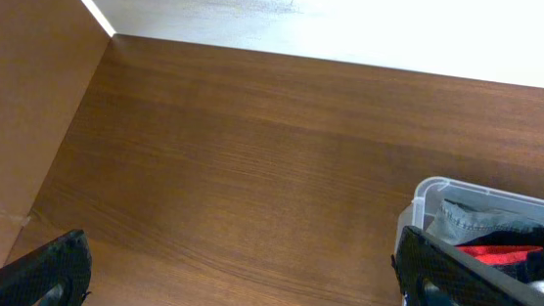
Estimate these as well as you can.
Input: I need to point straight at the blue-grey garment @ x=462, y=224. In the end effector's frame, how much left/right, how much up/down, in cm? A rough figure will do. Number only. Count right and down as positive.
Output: +26, +20
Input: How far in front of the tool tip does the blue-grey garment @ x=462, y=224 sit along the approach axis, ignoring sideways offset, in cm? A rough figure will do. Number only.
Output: 23
